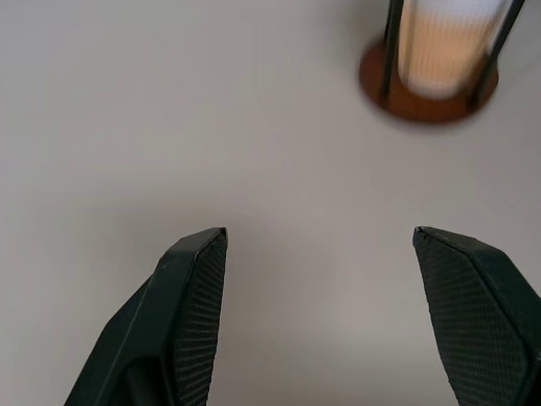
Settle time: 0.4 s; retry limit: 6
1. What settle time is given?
0.4 s
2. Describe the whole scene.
Two dark gripper fingers with ridged inner faces reach in from the bottom of the photo over a plain, pale surface. Near the top right is an object with a round reddish-brown base, dark upright rods and a pale orange and white middle. The space between the fingers is empty.
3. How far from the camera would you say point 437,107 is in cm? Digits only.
29.7
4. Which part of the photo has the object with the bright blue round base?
The round base is reddish-brown, not blue, and it is near the top right.
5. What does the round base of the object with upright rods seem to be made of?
Probably wood
